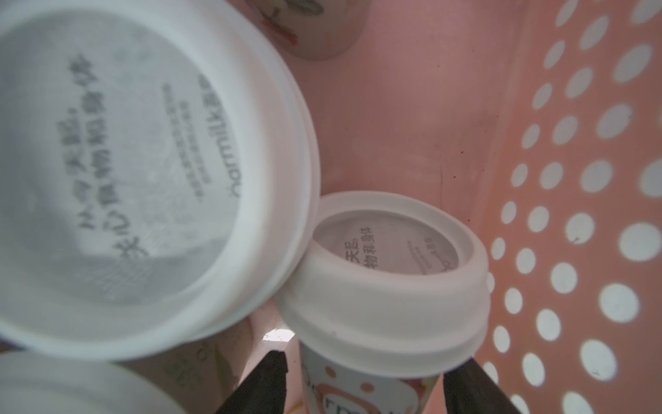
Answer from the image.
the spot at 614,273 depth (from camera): 6.2 cm.
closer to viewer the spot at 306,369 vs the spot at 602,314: The spot at 602,314.
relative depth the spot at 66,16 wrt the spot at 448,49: -7.0 cm.
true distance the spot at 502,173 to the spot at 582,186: 4.2 cm.
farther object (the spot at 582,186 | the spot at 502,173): The spot at 502,173.
